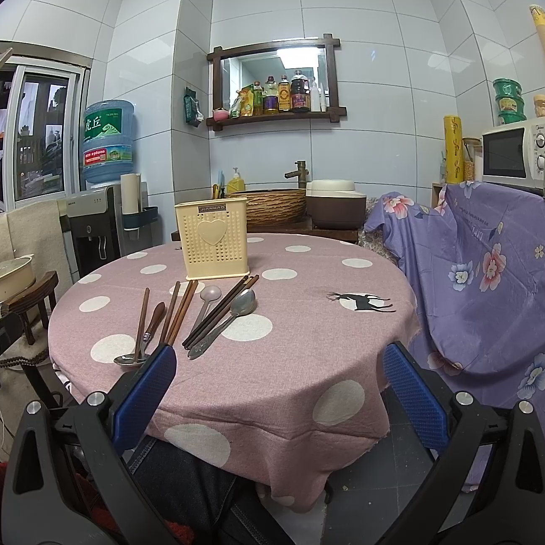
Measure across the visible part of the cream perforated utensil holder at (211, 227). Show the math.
Actual size ≈ 13.0 cm
Opposite edges: (181, 241), (246, 236)
Apparent size = √((246 − 181)² + (241 − 236)²) = 65 px
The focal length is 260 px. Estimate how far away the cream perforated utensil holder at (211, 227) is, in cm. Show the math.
Depth = focal length × actual size / apparent size = 260 × 13.0 / 65 = 52.0 cm
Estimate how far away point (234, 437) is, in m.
0.21
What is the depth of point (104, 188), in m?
0.82
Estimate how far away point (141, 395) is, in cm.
7.3
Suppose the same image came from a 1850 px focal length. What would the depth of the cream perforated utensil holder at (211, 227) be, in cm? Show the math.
Depth = focal length × actual size / apparent size = 1850 × 13.0 / 65 = 370.0 cm
